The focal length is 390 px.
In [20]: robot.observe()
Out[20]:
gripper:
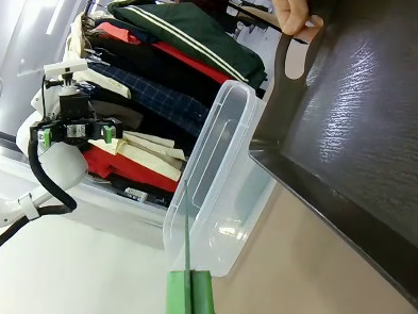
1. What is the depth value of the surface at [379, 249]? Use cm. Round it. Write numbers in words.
Twenty-three centimetres
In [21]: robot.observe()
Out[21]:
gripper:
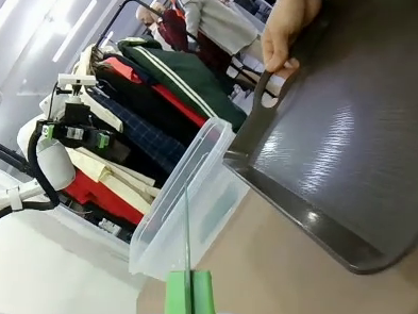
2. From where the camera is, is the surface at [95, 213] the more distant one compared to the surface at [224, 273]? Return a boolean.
True
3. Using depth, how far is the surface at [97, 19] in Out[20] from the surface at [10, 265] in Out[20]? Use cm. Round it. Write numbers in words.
One hundred thirty-one centimetres
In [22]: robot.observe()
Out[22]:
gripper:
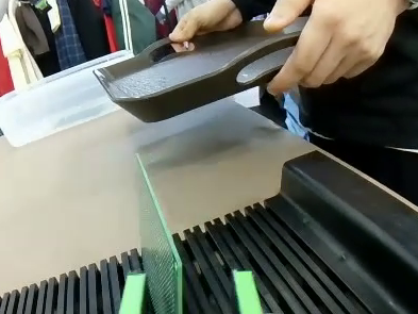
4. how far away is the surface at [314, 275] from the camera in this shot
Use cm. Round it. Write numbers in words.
Twenty centimetres
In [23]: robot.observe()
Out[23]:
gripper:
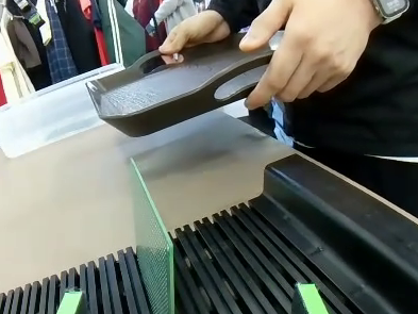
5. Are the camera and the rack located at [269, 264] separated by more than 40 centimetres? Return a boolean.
False
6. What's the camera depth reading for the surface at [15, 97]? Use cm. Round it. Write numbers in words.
One hundred eighty-six centimetres
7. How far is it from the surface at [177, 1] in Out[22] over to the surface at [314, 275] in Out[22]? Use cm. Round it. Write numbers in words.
Three hundred twenty-four centimetres
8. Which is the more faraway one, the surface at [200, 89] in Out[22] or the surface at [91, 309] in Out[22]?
The surface at [200, 89] in Out[22]
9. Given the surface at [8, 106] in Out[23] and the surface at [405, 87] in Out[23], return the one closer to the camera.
The surface at [405, 87] in Out[23]
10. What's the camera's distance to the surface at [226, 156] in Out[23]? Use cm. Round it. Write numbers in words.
Forty-six centimetres
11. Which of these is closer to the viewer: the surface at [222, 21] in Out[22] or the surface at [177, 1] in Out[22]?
The surface at [222, 21] in Out[22]
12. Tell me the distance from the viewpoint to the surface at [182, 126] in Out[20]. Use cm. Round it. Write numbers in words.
One hundred eighty-two centimetres
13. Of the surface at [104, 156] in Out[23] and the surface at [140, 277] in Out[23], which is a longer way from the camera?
The surface at [104, 156] in Out[23]
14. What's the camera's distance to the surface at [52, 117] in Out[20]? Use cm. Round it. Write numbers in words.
Sixty-seven centimetres
